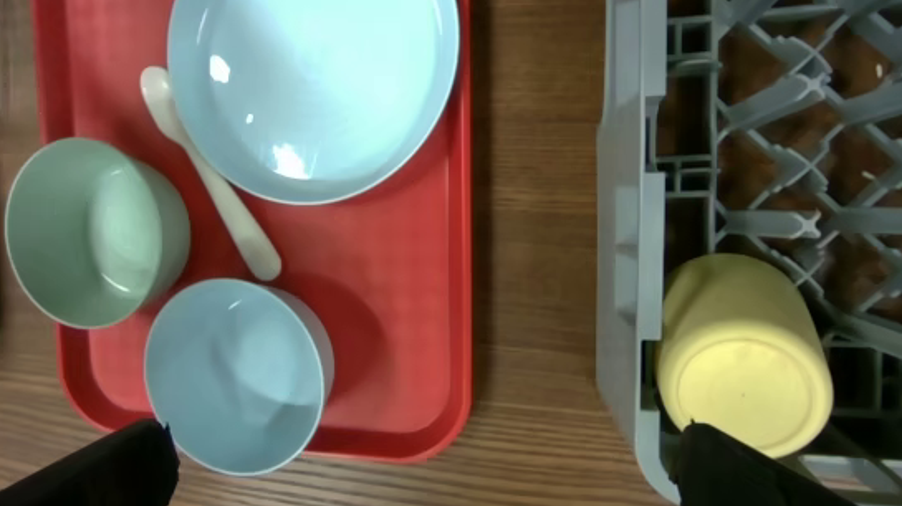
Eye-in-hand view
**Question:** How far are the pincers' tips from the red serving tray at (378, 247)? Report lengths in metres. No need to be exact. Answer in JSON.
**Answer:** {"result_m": 0.25}

